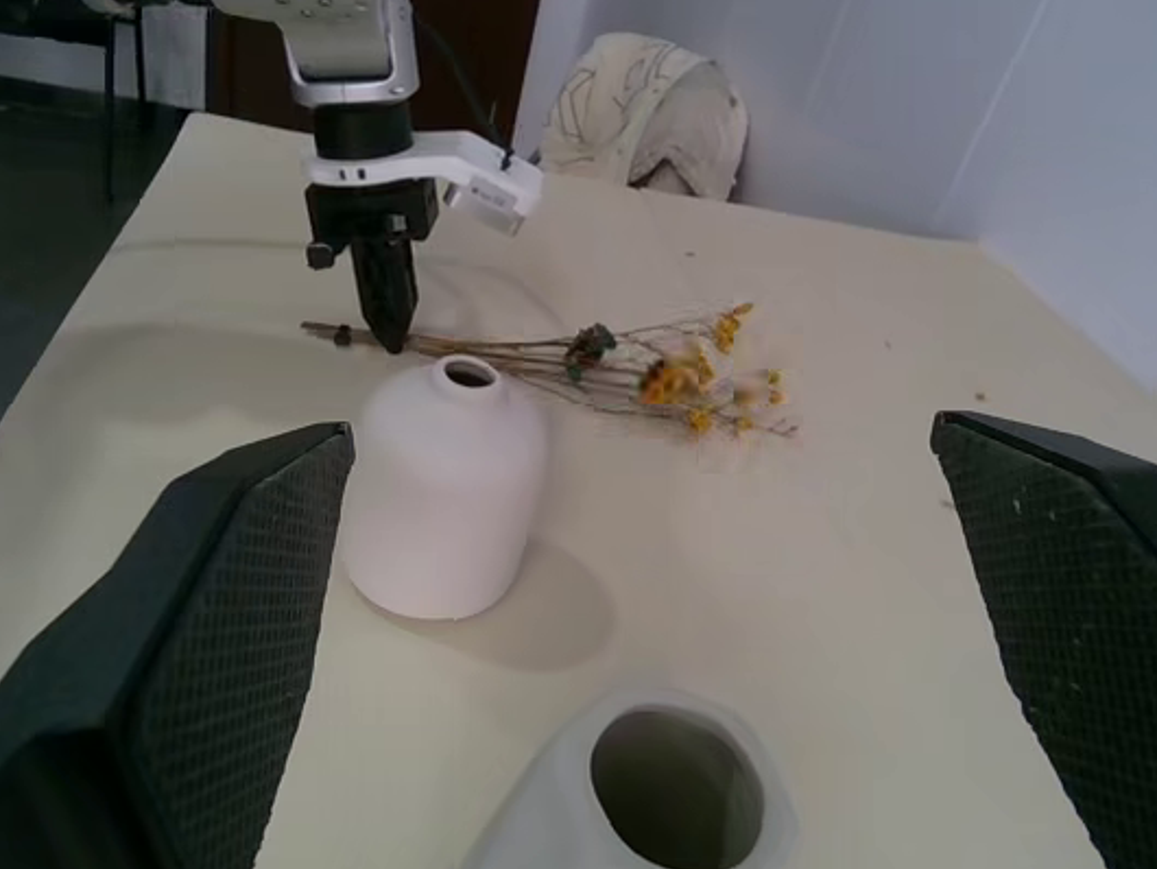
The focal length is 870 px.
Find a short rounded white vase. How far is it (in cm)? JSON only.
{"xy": [450, 439], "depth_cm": 30.6}
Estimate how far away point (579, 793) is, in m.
0.153
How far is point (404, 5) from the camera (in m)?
0.393
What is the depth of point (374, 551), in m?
0.333
